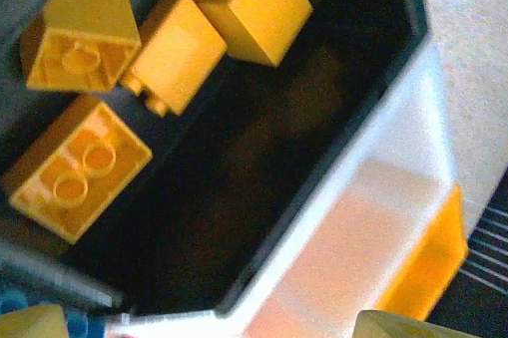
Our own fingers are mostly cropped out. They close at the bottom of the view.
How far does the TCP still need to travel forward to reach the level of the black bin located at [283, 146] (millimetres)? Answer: Roughly 91 millimetres.
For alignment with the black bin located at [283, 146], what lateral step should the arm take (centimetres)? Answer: 3.2 centimetres to the right.
